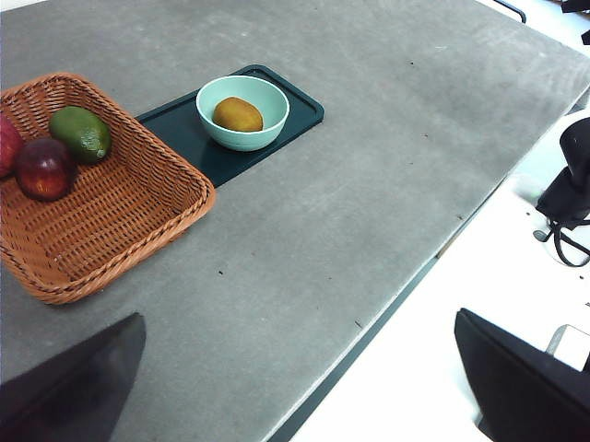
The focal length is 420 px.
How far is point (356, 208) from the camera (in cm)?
54.0
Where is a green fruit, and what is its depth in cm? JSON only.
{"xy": [82, 133], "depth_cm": 47.3}
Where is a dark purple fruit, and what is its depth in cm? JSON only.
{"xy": [43, 168], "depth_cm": 43.4}
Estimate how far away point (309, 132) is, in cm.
62.1
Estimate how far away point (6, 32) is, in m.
0.665
